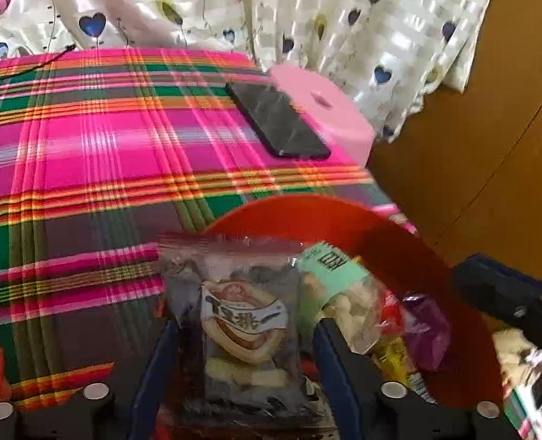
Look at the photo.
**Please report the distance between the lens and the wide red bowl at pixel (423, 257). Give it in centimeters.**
~23.1 cm

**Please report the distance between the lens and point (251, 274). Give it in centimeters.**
~13.0 cm

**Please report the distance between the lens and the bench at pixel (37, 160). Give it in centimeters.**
~23.0 cm

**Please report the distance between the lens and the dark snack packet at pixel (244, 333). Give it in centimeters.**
~11.0 cm

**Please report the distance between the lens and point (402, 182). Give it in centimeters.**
~101.0 cm

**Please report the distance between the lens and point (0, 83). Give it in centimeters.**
~29.2 cm

